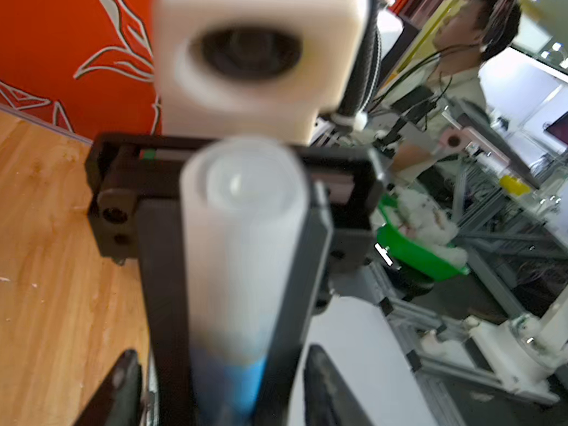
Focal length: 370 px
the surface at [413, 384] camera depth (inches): 29.3
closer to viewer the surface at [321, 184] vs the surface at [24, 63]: surface at [321, 184]
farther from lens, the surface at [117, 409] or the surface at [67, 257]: surface at [67, 257]
